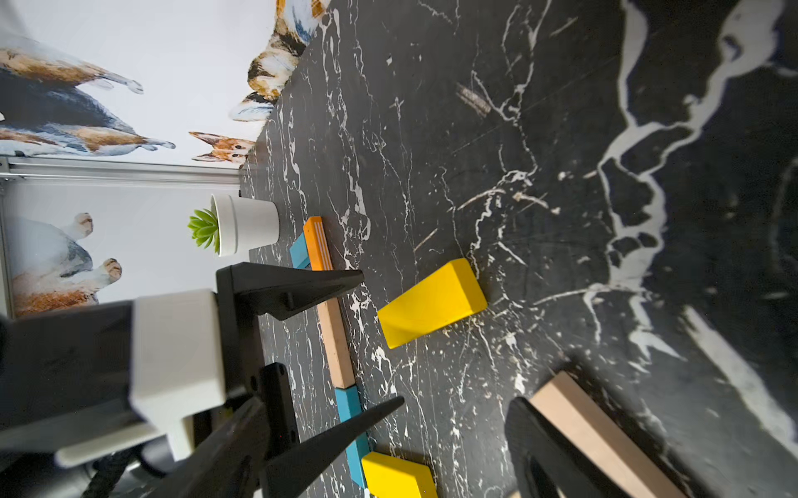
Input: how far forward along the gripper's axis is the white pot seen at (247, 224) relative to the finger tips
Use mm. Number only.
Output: 333
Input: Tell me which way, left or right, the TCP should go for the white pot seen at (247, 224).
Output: left
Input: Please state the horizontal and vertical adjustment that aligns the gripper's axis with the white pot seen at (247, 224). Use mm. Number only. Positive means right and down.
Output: [-215, 66]
